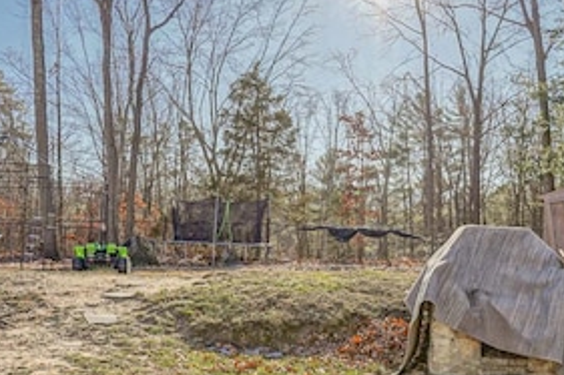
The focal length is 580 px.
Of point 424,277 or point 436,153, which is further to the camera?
point 436,153

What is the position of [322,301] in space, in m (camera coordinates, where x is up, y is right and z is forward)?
(-1.46, 0.53, 7.18)

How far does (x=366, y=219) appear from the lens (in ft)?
91.3

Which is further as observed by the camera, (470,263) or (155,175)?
(155,175)

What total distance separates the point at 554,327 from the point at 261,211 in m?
11.1

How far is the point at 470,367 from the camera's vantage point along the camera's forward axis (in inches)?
203

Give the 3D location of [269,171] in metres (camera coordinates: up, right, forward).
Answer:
(0.59, -0.38, 25.01)

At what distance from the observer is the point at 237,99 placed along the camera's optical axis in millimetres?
24649

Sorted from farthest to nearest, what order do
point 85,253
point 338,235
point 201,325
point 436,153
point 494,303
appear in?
point 436,153 → point 338,235 → point 85,253 → point 201,325 → point 494,303

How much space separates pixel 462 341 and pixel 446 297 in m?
0.49

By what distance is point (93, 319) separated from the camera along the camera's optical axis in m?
6.86

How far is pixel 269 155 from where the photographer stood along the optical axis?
979 inches

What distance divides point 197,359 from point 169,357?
275 mm

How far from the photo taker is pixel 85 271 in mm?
10853

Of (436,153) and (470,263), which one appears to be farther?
(436,153)

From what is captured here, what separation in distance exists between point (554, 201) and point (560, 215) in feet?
1.16

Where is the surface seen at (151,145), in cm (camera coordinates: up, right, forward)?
(176, -570, 2740)

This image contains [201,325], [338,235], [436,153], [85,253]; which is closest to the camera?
[201,325]

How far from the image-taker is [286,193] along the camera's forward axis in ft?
85.8

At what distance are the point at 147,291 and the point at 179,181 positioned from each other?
19.9 meters

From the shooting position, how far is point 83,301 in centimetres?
762

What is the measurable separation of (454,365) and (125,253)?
24.6 feet

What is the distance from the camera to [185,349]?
20.4 ft
